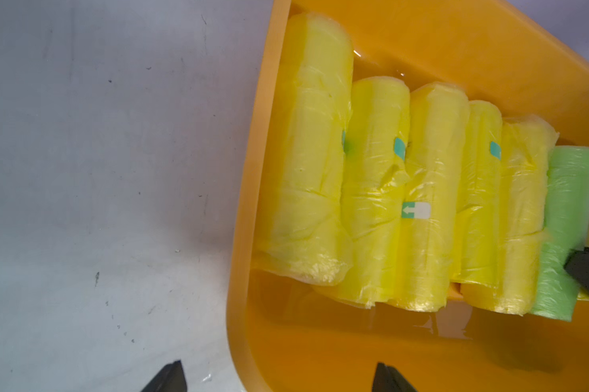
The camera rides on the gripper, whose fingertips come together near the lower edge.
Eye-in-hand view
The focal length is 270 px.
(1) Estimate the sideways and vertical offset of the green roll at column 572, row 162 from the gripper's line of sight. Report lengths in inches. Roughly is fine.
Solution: Right: 9 in, then up: 1 in.
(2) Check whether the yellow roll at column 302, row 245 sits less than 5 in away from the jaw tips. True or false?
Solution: True.
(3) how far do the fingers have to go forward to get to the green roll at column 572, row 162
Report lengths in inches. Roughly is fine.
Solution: Approximately 6 in.
